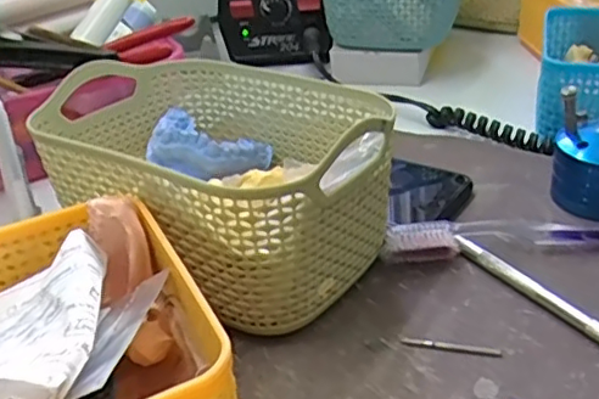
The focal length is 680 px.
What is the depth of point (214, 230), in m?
0.308
